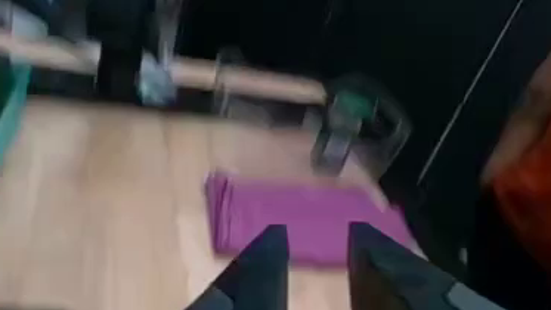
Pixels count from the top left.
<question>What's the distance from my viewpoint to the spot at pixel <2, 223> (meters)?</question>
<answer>0.439 meters or so.</answer>
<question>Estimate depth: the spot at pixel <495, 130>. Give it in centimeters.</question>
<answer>I'd estimate 166.1 centimeters.</answer>
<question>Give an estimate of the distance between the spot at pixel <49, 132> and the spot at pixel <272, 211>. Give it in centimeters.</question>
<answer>Looks like 28.7 centimeters.</answer>
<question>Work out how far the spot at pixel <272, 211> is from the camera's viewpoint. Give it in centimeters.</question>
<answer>Somewhere near 55.5 centimeters.</answer>
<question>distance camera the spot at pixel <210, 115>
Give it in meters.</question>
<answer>That's 0.724 meters.</answer>
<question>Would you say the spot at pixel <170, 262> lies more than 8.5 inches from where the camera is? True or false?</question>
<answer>true</answer>
